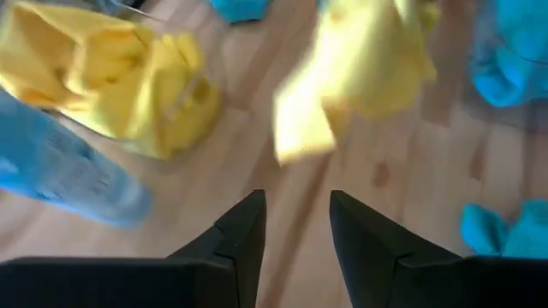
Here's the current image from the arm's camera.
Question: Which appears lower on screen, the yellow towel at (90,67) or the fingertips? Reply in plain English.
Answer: The fingertips are lower in the 2D image.

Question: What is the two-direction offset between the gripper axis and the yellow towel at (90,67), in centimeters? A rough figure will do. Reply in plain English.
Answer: Shift 21 cm left and 5 cm up.

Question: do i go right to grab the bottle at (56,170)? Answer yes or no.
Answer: no

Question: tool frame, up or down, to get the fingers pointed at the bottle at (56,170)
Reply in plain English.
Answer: Move down.

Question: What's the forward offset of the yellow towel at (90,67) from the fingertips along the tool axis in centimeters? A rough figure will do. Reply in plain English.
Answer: It's 21 cm.

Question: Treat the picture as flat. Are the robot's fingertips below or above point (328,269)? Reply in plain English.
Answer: The robot's fingertips appear above point (328,269) in the picture.

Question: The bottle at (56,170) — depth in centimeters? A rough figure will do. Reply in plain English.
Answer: Estimated at 19 cm.

